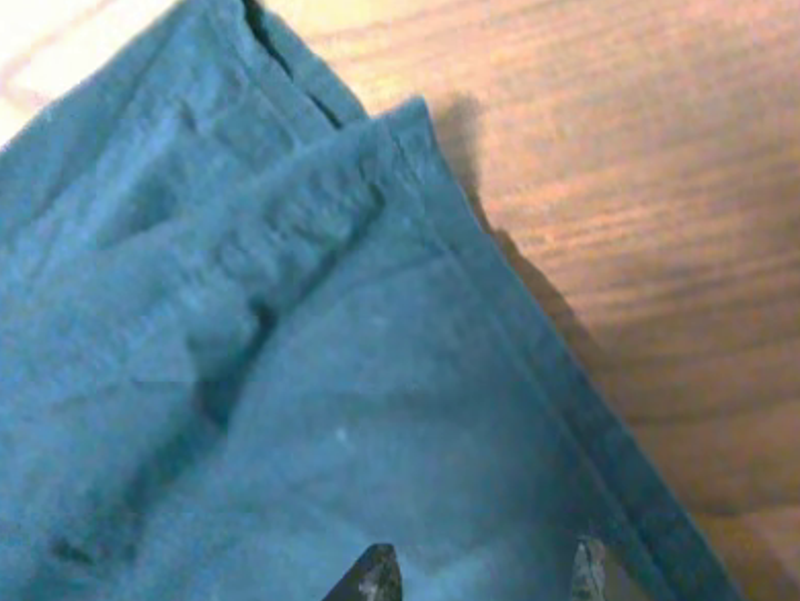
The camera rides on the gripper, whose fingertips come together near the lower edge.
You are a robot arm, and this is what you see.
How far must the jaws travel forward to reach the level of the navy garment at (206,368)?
4.9 in
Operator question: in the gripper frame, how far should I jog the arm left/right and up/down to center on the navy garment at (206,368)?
left: 3.6 in, down: 0.9 in
